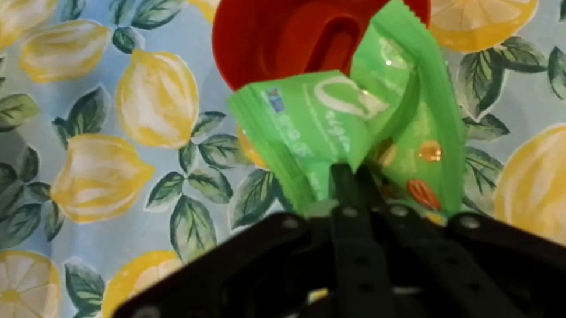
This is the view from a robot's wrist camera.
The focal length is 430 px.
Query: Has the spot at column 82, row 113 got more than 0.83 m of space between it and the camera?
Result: No.
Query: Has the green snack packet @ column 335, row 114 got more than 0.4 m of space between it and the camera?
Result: No.
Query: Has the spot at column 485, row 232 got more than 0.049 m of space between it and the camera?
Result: Yes.
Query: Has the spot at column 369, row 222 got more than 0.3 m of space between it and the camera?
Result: No.
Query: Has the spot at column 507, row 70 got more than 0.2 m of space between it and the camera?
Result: Yes.
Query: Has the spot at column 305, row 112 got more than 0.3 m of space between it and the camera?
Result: No.
